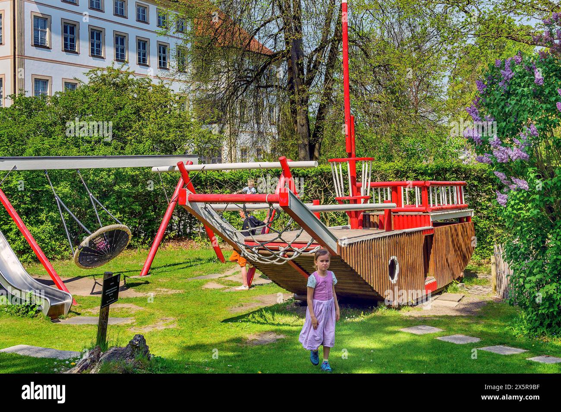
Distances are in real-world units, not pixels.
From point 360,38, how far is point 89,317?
14.7m

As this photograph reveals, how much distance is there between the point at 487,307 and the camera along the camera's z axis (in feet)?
34.7

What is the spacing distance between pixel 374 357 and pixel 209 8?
53.9 ft

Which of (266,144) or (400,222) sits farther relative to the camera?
(266,144)

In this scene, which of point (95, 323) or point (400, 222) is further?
point (400, 222)

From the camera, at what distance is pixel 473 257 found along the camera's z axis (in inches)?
609

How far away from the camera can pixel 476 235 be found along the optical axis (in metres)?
15.4

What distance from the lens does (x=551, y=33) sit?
801 centimetres

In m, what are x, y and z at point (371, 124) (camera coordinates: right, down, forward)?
(3.26, -2.92, 19.80)

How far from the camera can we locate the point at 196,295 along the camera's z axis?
12102 millimetres

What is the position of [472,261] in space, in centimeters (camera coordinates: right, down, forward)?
(545, 159, 1563)

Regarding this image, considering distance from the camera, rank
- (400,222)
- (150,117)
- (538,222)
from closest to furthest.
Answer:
(538,222)
(400,222)
(150,117)

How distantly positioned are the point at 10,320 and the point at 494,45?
16.5 m

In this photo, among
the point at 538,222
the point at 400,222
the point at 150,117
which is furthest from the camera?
the point at 150,117

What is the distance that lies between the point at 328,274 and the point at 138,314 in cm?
497

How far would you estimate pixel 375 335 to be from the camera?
327 inches

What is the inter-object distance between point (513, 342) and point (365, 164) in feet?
17.2

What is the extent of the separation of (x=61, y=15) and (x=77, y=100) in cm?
1856

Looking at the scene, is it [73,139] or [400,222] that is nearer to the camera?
[400,222]

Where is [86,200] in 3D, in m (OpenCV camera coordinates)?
(-5.94, -0.18, 16.92)

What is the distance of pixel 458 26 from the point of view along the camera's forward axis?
1914 centimetres

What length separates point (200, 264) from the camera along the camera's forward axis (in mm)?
16125
